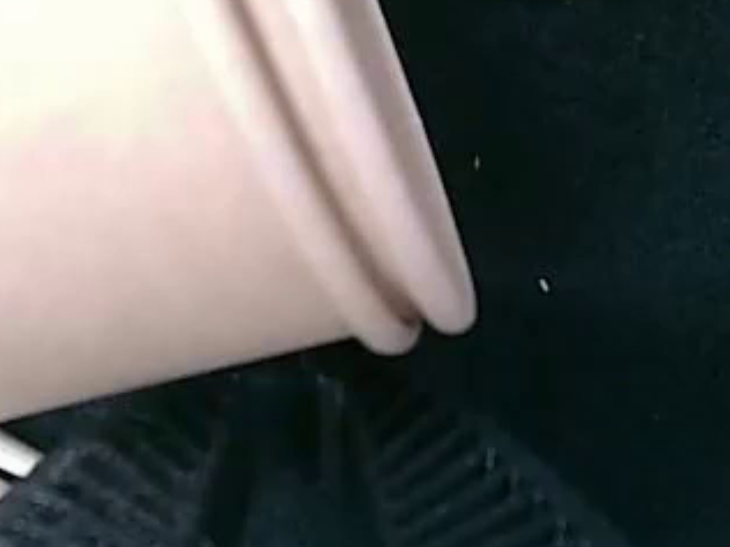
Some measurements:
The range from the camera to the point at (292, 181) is 8 cm.
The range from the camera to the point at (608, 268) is 15 cm.
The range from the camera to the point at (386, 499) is 10 cm.
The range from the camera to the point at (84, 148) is 8 cm.
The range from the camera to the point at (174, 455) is 10 cm.
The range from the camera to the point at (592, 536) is 10 cm.
